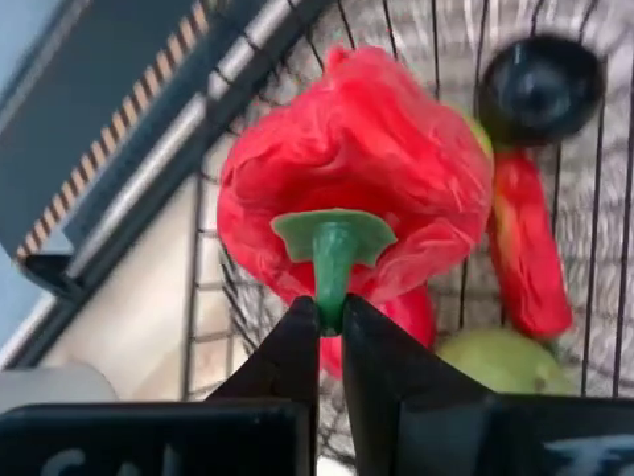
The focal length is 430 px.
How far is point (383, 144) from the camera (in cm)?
9.3
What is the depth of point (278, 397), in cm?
5.9
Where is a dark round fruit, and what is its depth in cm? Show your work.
Pixel: (538, 86)
Edge pixels: (534, 36), (544, 144)
Size in the image = √((544 - 534)² + (144 - 36)²) = 108 px
Real size ≈ 5.7 cm
Depth = focal length × real size / size in the image = 430 × 5.7 / 108 = 22.7 cm
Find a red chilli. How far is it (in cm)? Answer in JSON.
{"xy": [525, 245], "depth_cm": 24.2}
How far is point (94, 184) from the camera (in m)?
0.41
